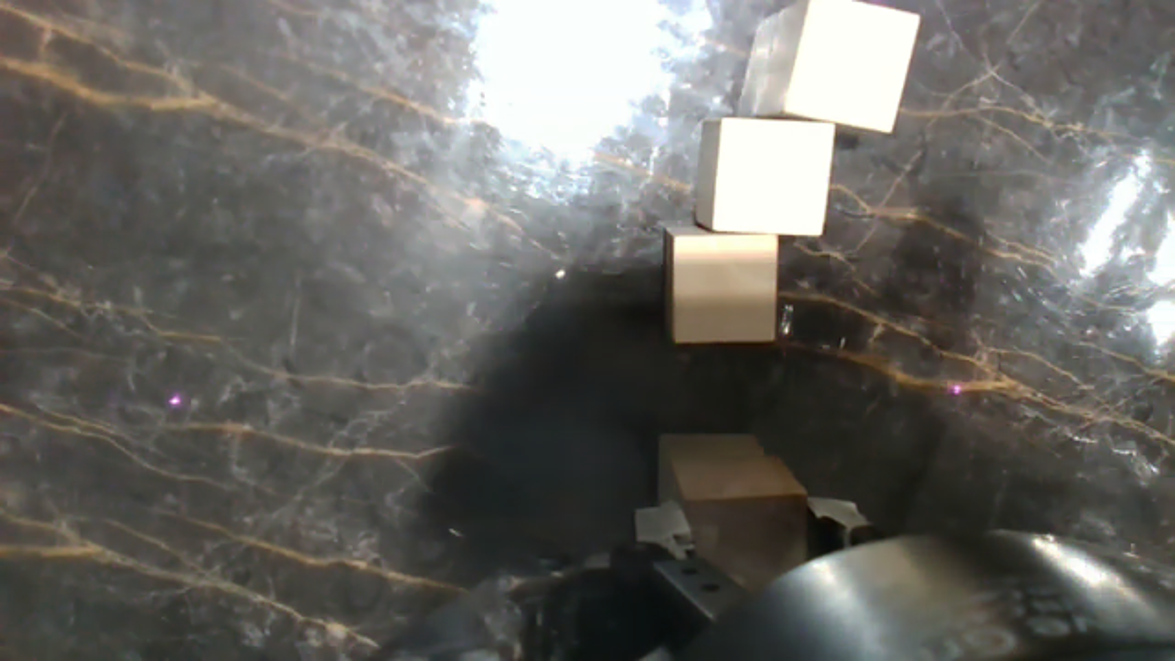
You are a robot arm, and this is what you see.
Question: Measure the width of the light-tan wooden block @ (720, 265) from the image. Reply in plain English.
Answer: Around 2.9 centimeters, I'd say.

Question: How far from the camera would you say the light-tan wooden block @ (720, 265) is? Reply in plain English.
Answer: 22.5 centimeters, roughly.

